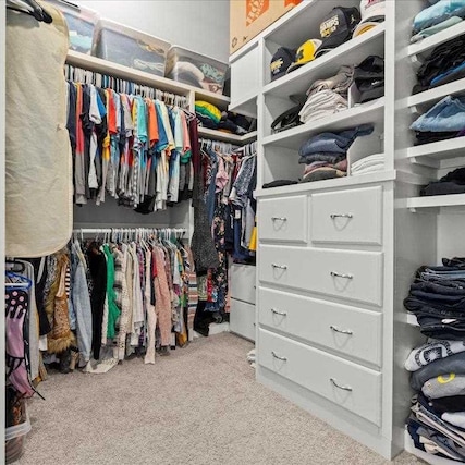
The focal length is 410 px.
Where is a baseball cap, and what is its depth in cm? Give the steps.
Position in the image: (338, 27)
Edges: (316, 54), (353, 8)
Apparent size = √((353 - 316)² + (54 - 8)²) = 59 px
Real size ≈ 25.7 cm
Distance from the camera = focal length · real size / apparent size = 410 · 25.7 / 59 = 178.6 cm
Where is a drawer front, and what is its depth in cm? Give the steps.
Position in the image: (323, 375)
Edges: (258, 341), (380, 403)
Apparent size = √((380 - 258)² + (403 - 341)²) = 137 px
Real size ≈ 55.9 cm
Distance from the camera = focal length · real size / apparent size = 410 · 55.9 / 137 = 167.3 cm
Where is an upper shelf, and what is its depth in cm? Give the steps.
Position in the image: (143, 78)
Edges: (66, 57), (228, 102)
Apparent size = √((228 - 66)² + (102 - 57)²) = 168 px
Real size ≈ 99.6 cm
Distance from the camera = focal length · real size / apparent size = 410 · 99.6 / 168 = 243.1 cm
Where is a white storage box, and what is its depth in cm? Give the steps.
Position in the image: (130, 47)
Edges: (95, 33), (164, 61)
Apparent size = √((164 - 95)² + (61 - 33)²) = 74 px
Real size ≈ 44.9 cm
Distance from the camera = focal length · real size / apparent size = 410 · 44.9 / 74 = 248.8 cm
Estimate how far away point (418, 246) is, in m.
1.59
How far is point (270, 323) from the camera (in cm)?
196.6
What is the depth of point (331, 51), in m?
1.74
